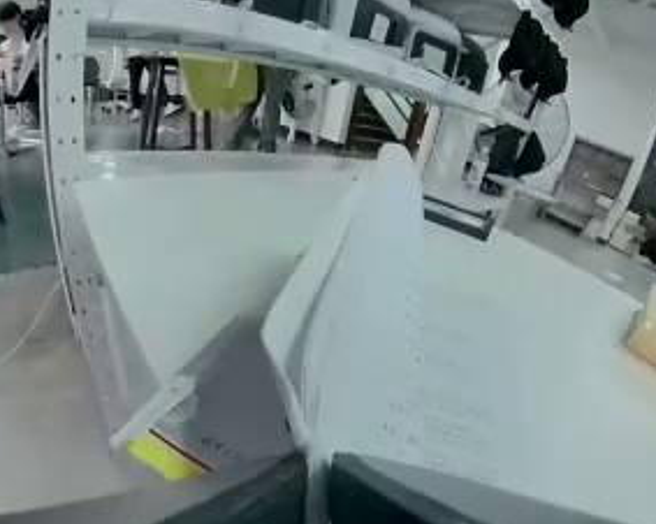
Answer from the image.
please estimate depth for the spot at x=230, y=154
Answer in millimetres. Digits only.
1250
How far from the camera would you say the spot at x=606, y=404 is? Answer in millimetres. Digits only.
216
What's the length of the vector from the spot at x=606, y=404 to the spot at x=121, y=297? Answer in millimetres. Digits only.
369
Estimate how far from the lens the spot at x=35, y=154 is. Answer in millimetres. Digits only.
2134
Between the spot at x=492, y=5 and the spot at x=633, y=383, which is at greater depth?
spot at x=492, y=5
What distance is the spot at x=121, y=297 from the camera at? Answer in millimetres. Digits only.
222
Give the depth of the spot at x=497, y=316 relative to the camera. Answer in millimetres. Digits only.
307
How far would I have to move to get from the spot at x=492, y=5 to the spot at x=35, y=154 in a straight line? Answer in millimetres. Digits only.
3007
